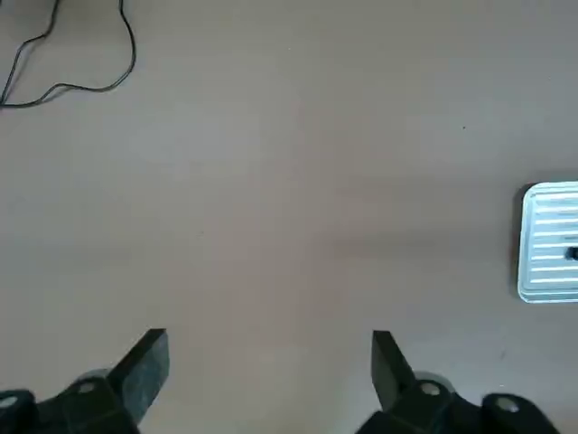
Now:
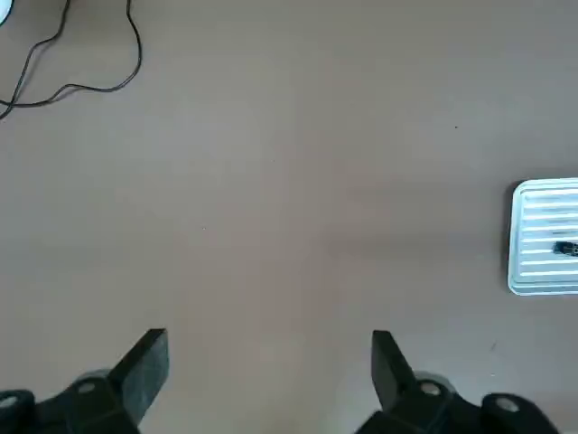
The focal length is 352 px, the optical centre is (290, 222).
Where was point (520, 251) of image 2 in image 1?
[531, 257]
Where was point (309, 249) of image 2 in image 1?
[310, 255]
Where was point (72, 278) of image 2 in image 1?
[65, 285]
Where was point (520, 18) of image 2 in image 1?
[531, 14]
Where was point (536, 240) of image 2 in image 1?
[547, 245]
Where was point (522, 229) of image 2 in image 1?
[532, 234]
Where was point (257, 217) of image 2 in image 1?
[257, 222]
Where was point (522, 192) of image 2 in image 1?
[533, 195]
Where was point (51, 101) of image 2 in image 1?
[40, 102]
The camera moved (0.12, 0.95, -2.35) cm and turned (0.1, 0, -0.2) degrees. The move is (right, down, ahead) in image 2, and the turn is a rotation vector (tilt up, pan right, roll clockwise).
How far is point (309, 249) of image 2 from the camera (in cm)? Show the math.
Match in image 1: (310, 255)
Lens distortion: small
Corrected for the turn = (310, 255) rotated by (-0.1, 0, 0.2) degrees = (310, 256)
Disparity in y = 256 - 249 = 7 px, too small to triangulate
Estimated depth ≈ 60.9 cm
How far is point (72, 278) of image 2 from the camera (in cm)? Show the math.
Match in image 1: (65, 285)
Lens distortion: small
Corrected for the turn = (65, 285) rotated by (-0.1, 0, 0.2) degrees = (65, 285)
Disparity in x = 65 - 72 = -7 px, too small to triangulate
Estimated depth ≈ 63.2 cm
